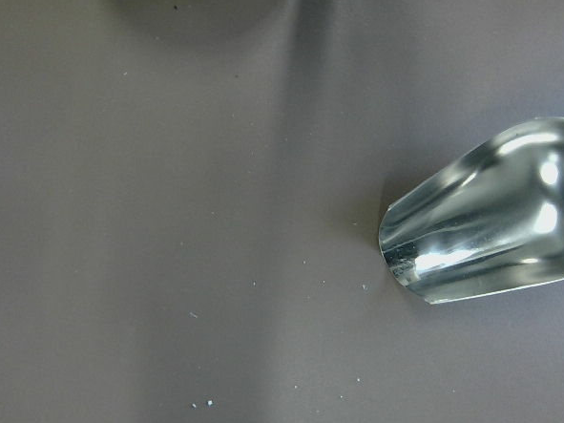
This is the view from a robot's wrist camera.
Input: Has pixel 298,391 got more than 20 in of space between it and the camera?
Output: no
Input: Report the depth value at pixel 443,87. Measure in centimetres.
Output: 30.5 cm
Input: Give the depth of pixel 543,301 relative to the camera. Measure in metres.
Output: 0.300 m
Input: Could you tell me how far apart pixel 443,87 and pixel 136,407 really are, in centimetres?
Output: 30.7 cm
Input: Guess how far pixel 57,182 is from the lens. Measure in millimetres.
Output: 312 mm
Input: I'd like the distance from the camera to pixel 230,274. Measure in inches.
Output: 12.1 in
